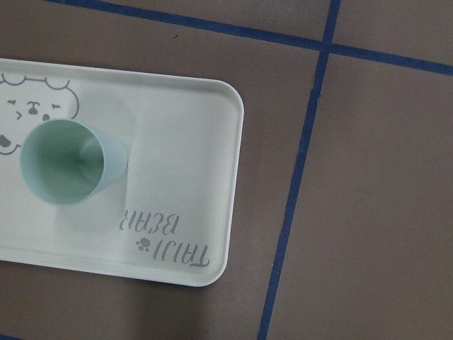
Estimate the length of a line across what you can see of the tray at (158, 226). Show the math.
Actual span ≈ 22.3 cm
Edges: (103, 273), (123, 71)
Apparent span = sqrt((123 - 103)^2 + (273 - 71)^2) = 203 px
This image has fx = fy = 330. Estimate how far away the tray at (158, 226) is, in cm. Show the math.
Depth = focal length * actual span / apparent span = 330 * 22.3 / 203 = 36.3 cm
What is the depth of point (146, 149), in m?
0.360
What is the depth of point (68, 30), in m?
0.358
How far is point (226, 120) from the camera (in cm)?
35.2
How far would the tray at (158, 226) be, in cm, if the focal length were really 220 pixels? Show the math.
Depth = focal length * actual span / apparent span = 220 * 22.3 / 203 = 24.2 cm
